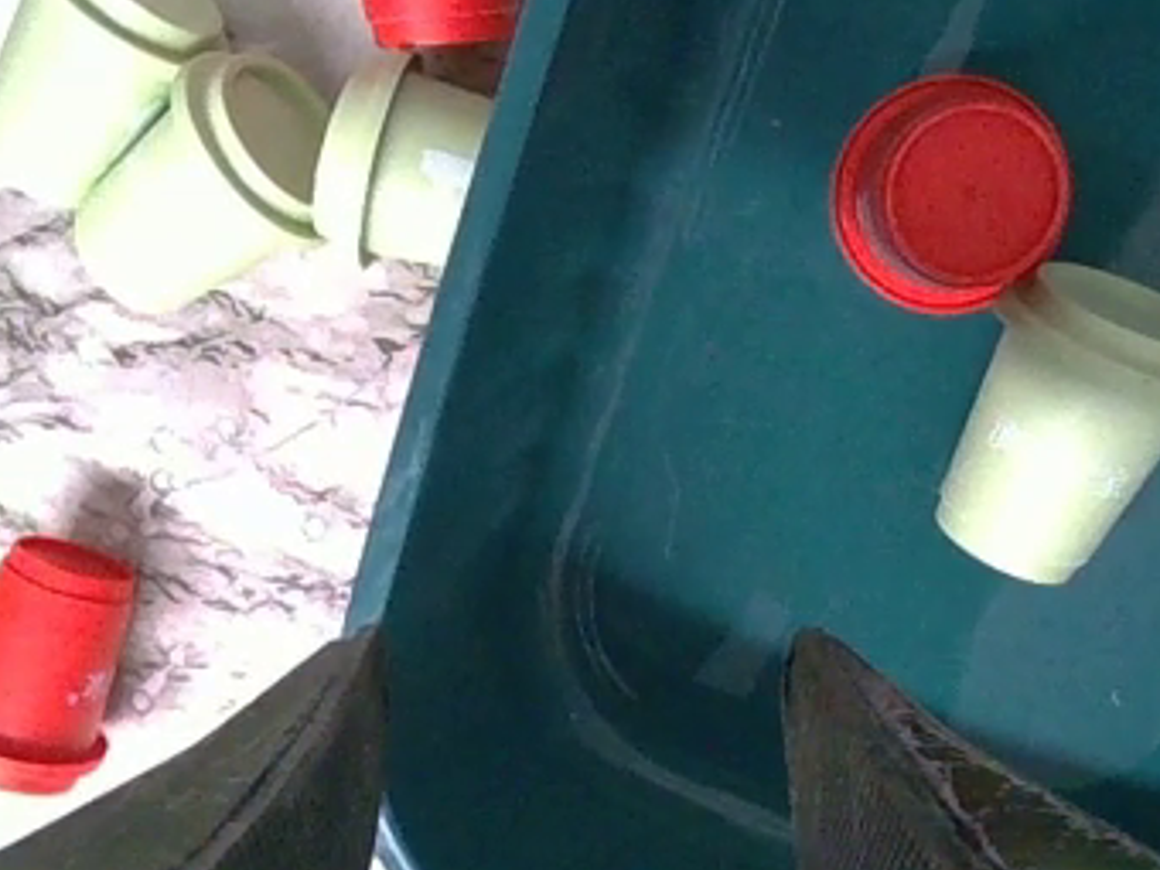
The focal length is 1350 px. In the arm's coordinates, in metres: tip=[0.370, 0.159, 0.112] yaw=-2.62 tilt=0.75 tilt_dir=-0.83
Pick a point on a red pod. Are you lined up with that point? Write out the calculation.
Red pod: at (18, 711)
Where the gripper would land if it went straight down: (682, 535)
Offset right in the image: about -0.120 m
Offset up in the image: about -0.032 m
Image right, in the arm's axes = (cos(yaw), sin(yaw)) = (cos(-2.62), sin(-2.62)) = (-0.867, -0.498)
Image up, in the arm's axes = (-sin(yaw), cos(yaw)) = (0.498, -0.867)
Move = offset right * image right + offset up * image up = -0.120 * (-0.867, -0.498) + (-0.032) * (0.498, -0.867) = (0.088, 0.088) m
Goal = tip + move = (0.370, 0.159) + (0.088, 0.088) = (0.458, 0.247) m
Length of the move = sqrt(0.088^2 + 0.088^2) = 0.124 m
Lined up (within 0.02 m)? 0.124 >= 0.02, so no
